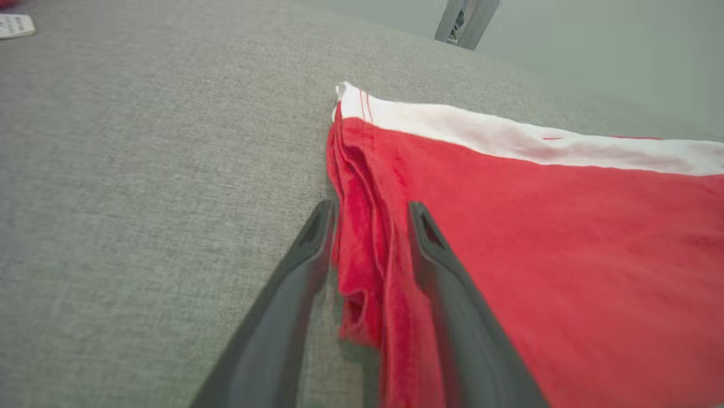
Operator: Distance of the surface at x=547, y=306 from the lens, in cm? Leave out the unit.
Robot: 11.4
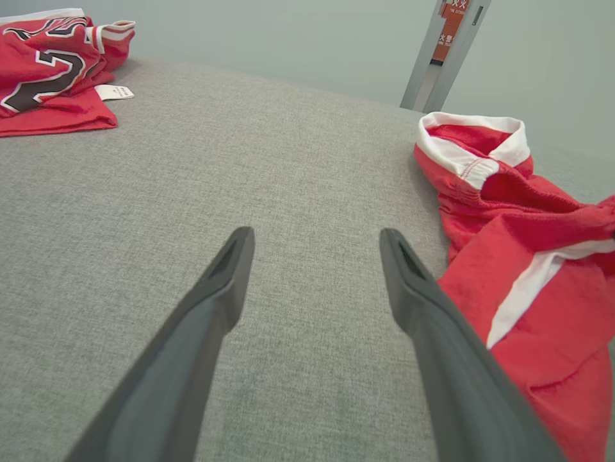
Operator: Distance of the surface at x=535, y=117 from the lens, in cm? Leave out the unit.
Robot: 72.1
